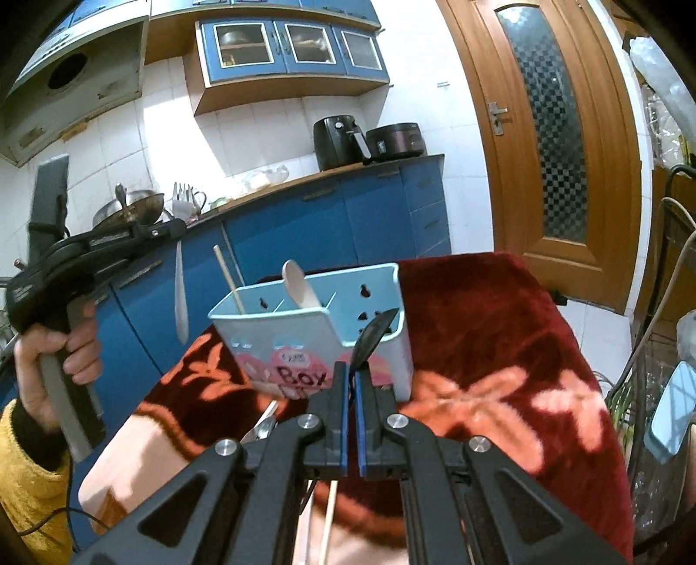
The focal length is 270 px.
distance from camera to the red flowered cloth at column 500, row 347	25.4 cm.
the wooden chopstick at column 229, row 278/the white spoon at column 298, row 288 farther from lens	The wooden chopstick.
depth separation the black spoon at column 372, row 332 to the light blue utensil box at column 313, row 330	8.8 cm.
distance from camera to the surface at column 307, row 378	24.5 cm.
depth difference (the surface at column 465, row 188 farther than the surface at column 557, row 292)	18.7 cm.
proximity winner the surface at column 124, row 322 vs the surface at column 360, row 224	The surface at column 124, row 322.
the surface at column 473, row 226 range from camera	139.8 cm.
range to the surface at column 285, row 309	28.6 cm.
